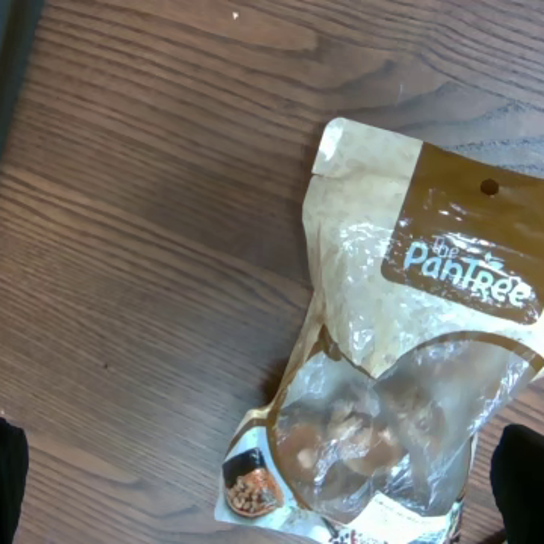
Query: I need the approach-axis distance from the fingertips to the Pantree pouch at (475, 262). (Unit: millimeters)
Result: 122
Query: How far should you strafe to line up with the Pantree pouch at (475, 262)? (Unit: millimeters) Count right as positive.
Result: +96
